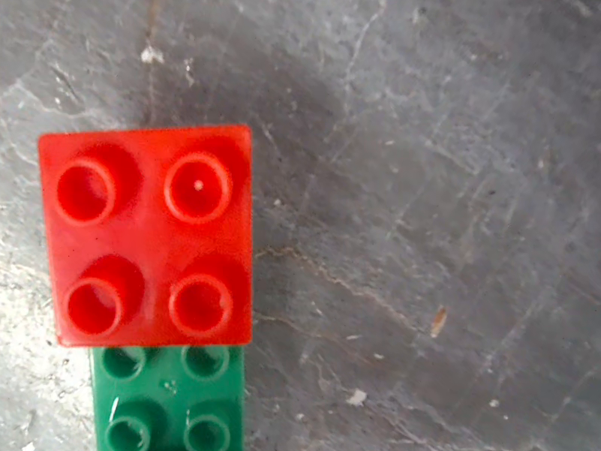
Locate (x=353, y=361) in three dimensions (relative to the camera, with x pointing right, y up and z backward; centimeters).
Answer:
(1.1, -3.1, -12.5)

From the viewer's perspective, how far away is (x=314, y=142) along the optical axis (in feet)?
0.379

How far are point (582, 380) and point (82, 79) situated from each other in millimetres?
132

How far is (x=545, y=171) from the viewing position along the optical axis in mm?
125

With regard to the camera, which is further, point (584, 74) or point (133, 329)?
point (584, 74)

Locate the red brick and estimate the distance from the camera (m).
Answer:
[145,236], 0.074 m

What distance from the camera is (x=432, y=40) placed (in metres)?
0.117

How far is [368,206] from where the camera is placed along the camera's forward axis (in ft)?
0.393

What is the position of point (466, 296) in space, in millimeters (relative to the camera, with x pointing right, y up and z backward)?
(36, -16, -127)

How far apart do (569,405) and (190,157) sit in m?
0.112

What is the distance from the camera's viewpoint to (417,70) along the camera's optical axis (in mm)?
117

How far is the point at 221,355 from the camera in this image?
0.093m

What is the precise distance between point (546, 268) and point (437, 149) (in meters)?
0.036

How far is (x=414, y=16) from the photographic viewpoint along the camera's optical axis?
4.55 inches

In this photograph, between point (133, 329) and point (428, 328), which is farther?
point (428, 328)

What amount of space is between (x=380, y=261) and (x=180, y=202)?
62mm

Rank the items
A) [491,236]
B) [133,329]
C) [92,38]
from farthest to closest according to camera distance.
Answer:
1. [491,236]
2. [92,38]
3. [133,329]

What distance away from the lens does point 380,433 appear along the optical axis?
12.9 cm
